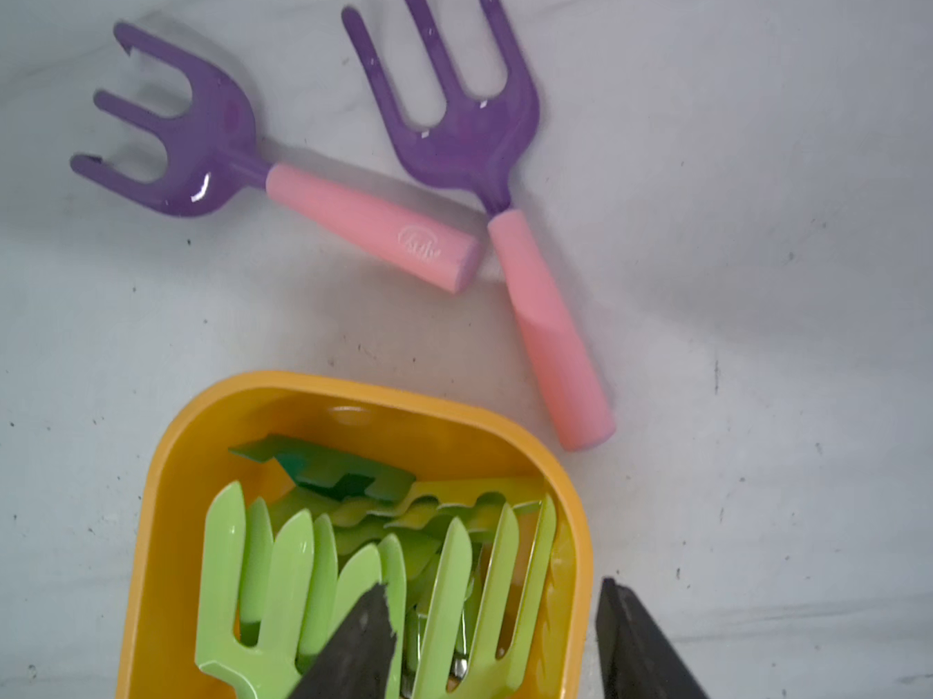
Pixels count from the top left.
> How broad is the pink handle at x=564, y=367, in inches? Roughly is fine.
1 in wide.
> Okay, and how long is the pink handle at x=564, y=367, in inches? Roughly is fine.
Looks like 4 in.
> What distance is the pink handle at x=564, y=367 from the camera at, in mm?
I'd say 197 mm.
